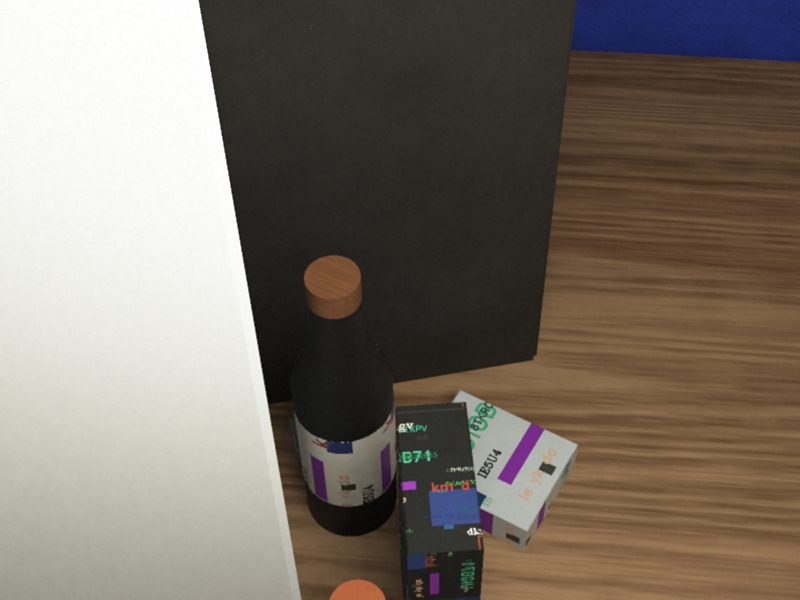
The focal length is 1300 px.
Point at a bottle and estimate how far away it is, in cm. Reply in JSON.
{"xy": [344, 406], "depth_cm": 73.7}
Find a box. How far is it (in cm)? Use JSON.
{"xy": [438, 504], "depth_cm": 65.6}
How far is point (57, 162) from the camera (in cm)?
32.7
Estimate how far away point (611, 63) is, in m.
1.131
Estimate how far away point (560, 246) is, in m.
1.002
